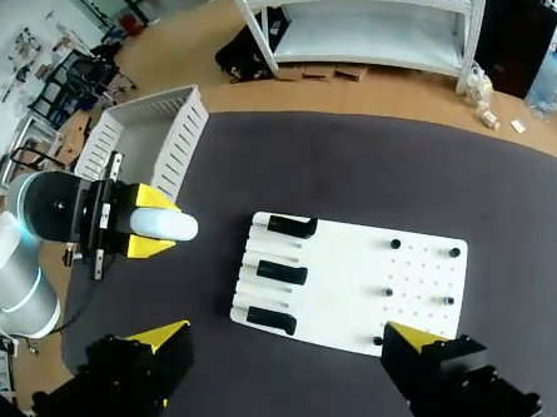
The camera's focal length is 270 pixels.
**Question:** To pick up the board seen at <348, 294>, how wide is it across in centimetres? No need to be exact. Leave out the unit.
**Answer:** 16

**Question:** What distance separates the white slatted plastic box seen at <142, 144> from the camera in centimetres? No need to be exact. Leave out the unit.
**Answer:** 52

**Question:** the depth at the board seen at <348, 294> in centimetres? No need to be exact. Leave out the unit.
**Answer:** 32

